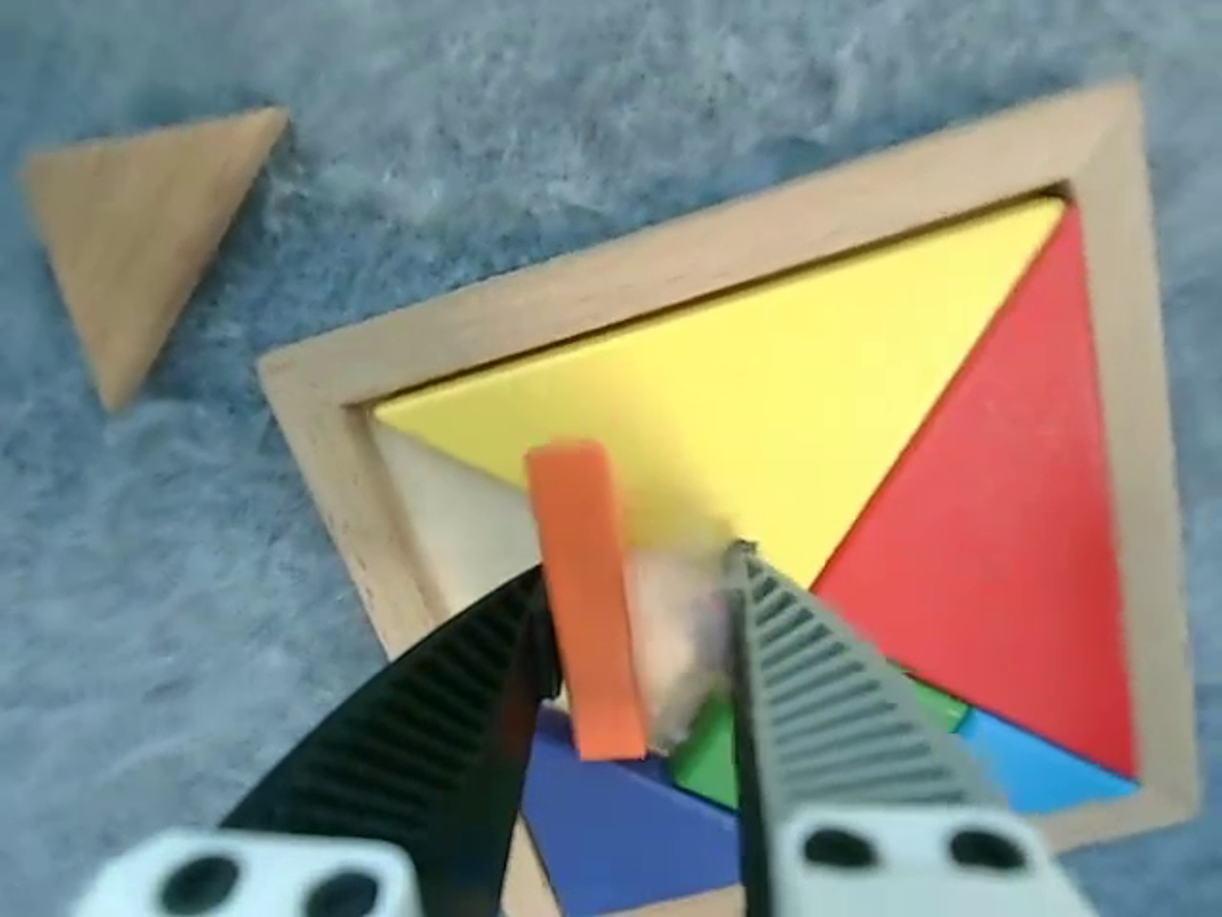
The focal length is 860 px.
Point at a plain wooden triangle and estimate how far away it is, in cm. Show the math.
Pixel: (136, 222)
Opposite edges: (30, 163), (207, 265)
Apparent size = √((207 - 30)² + (265 - 163)²) = 204 px
True size ≈ 2.6 cm
Distance = focal length · true size / apparent size = 860 · 2.6 / 204 = 11.0 cm
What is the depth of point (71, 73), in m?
0.12
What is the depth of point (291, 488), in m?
0.14
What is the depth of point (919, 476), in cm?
12.5
